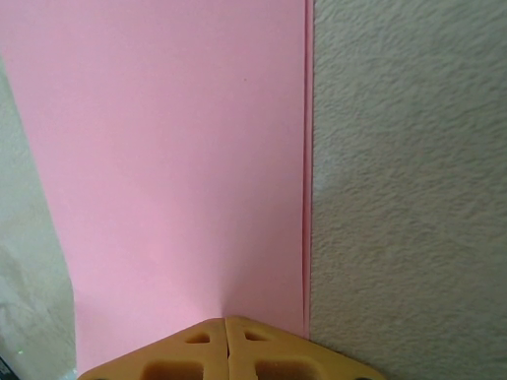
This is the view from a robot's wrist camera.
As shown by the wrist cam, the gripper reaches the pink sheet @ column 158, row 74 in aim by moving up.
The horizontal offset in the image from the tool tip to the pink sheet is 1.4 centimeters left.
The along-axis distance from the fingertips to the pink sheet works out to 0.5 centimeters.
